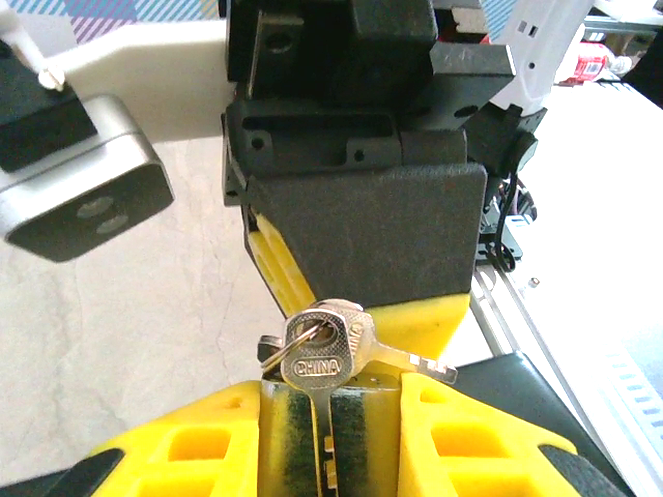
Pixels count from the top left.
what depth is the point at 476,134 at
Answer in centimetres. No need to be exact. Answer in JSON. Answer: {"answer_cm": 41}
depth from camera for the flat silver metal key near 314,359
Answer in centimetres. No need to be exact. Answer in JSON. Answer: {"answer_cm": 8}
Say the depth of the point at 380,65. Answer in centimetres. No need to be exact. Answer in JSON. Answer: {"answer_cm": 9}
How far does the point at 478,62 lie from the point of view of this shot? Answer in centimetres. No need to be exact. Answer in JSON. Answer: {"answer_cm": 9}
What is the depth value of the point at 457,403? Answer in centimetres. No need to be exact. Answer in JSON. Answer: {"answer_cm": 8}
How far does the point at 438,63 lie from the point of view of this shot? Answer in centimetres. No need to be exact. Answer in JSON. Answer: {"answer_cm": 9}
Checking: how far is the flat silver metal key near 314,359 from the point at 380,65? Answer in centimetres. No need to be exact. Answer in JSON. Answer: {"answer_cm": 6}
